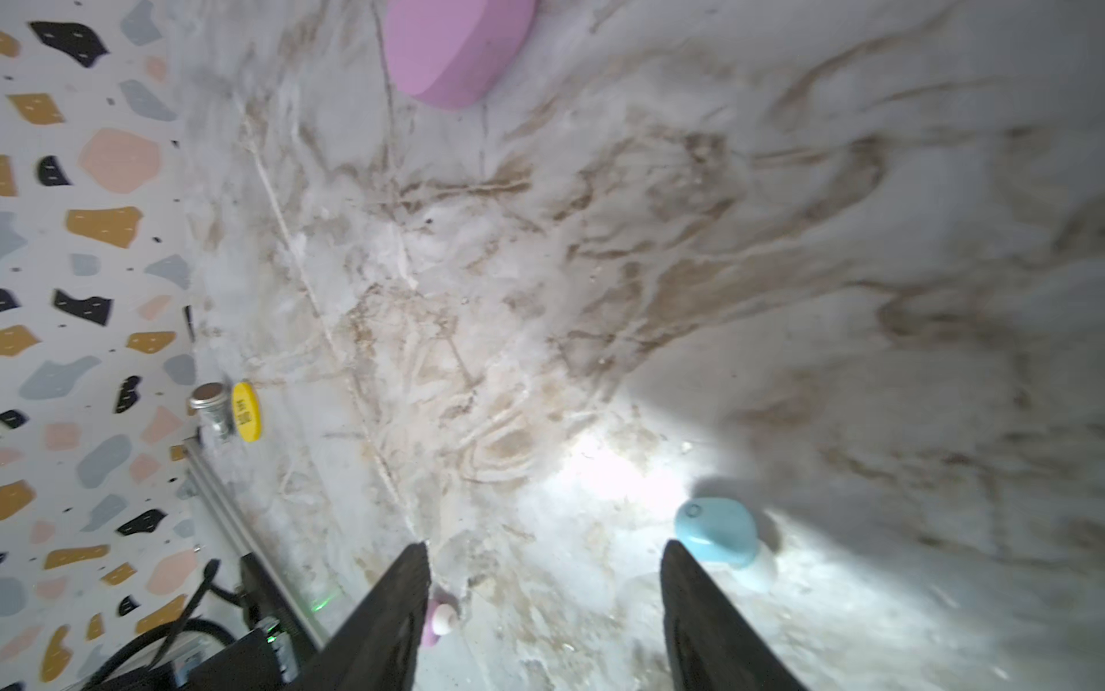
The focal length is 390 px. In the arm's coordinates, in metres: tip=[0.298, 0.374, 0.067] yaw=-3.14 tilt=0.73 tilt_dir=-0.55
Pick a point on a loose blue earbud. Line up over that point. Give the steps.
Loose blue earbud: at (715, 528)
Where the gripper would land: (629, 490)
Offset right in the picture ≈ 0.029 m
Offset up in the picture ≈ 0.001 m
Picture right, in the arm's axes = (cos(yaw), sin(yaw)) = (cos(-3.14), sin(-3.14)) = (-1.000, -0.002)
Picture up, in the arm's axes = (-sin(yaw), cos(yaw)) = (0.002, -1.000)
Move = offset right · picture right + offset up · picture up = 0.029 · (-1.000, -0.002) + 0.001 · (0.002, -1.000) = (-0.029, -0.001) m
Goal = tip + move = (0.298, 0.374) + (-0.029, -0.001) = (0.269, 0.373) m
Distance to move = √((-0.029)² + (-0.001)²) = 0.029 m
Already lined up (within 0.02 m)? 0.029 ≥ 0.02, so no
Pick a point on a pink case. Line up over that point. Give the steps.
Pink case: at (456, 48)
Where the gripper would land: (629, 490)
Offset right in the picture ≈ -0.050 m
Offset up in the picture ≈ 0.134 m
Picture right, in the arm's axes = (cos(yaw), sin(yaw)) = (cos(-3.14), sin(-3.14)) = (-1.000, -0.002)
Picture up, in the arm's axes = (-sin(yaw), cos(yaw)) = (0.002, -1.000)
Move = offset right · picture right + offset up · picture up = -0.050 · (-1.000, -0.002) + 0.134 · (0.002, -1.000) = (0.050, -0.134) m
Goal = tip + move = (0.298, 0.374) + (0.050, -0.134) = (0.348, 0.240) m
Distance to move = √(0.050² + (-0.134)²) = 0.143 m
Already lined up (within 0.02 m)? 0.143 ≥ 0.02, so no
